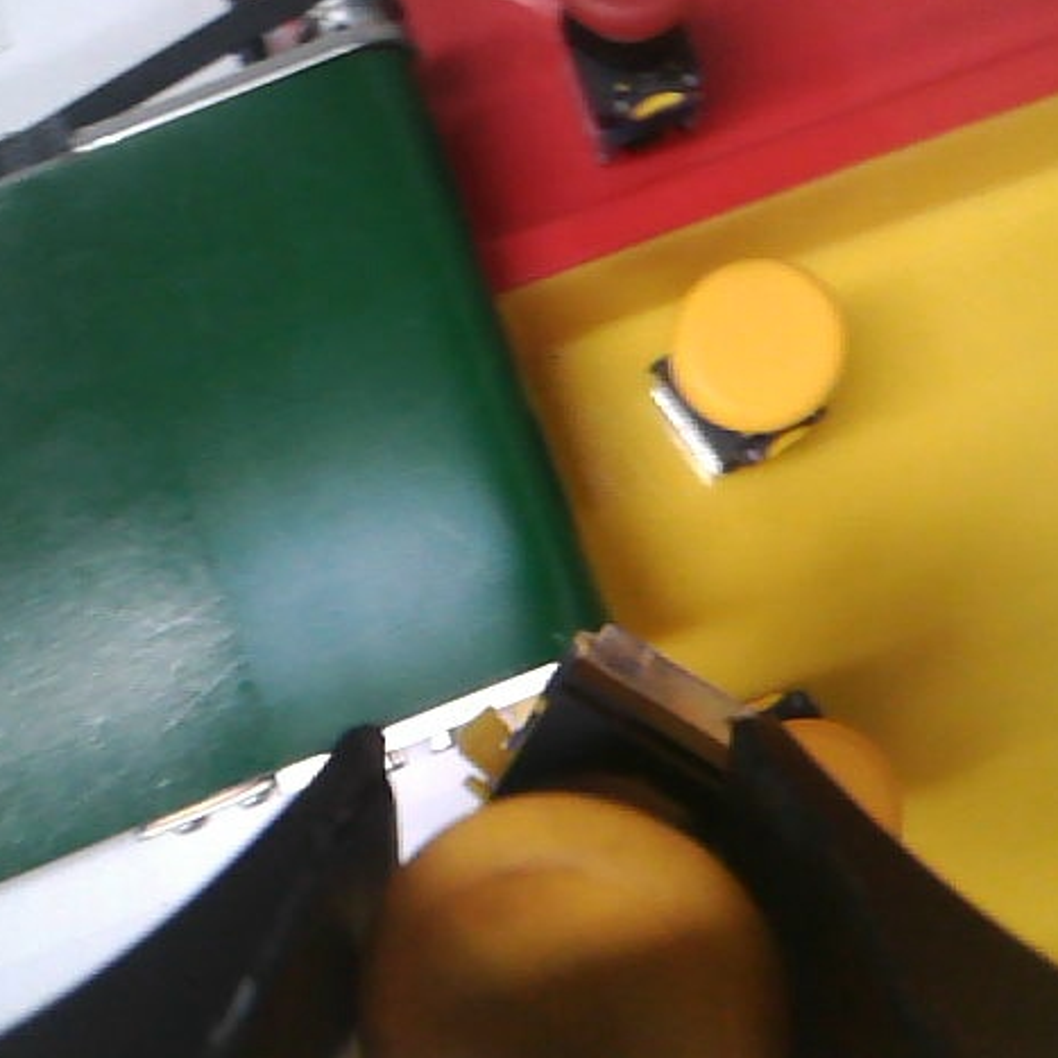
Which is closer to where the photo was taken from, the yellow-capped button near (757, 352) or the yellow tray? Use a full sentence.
Of the yellow-capped button near (757, 352) and the yellow tray, the lower depth value goes to the yellow-capped button.
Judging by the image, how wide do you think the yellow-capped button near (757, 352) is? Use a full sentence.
Width-wise, the yellow-capped button near (757, 352) comes in at 3.6cm.
